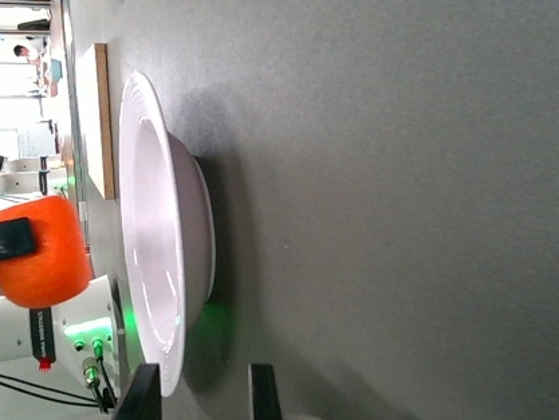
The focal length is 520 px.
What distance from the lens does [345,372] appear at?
0.185 metres

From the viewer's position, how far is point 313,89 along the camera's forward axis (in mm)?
191

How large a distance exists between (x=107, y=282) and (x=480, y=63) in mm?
866

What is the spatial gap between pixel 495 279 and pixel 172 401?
0.418 meters

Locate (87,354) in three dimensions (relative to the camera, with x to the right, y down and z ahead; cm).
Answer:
(-32.1, 24.3, 83.7)

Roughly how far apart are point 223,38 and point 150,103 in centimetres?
5.3

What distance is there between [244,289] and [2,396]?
88.8cm

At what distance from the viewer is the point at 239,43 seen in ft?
0.828

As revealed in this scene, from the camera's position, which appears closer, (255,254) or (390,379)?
(390,379)

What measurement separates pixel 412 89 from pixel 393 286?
56mm

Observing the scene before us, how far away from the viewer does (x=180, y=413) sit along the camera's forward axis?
1.462 ft

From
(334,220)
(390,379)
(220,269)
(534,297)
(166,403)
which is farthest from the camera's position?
(166,403)

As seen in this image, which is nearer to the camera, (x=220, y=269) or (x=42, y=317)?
(x=220, y=269)

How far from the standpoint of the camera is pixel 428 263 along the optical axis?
5.61 inches

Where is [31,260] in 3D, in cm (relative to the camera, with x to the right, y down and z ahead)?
(-16.6, 3.4, 33.2)

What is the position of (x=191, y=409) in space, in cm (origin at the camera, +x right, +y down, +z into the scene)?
(-7.0, 15.9, 40.4)

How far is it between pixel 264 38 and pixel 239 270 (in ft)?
0.389

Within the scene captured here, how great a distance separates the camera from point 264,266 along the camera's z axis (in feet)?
0.801

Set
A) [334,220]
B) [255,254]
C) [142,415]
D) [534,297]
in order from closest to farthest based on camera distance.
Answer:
[534,297] → [142,415] → [334,220] → [255,254]

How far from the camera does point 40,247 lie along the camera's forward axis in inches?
13.17

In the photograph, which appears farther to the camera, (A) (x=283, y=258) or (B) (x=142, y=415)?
(A) (x=283, y=258)

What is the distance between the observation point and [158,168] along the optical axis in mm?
387

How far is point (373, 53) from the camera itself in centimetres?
15.7
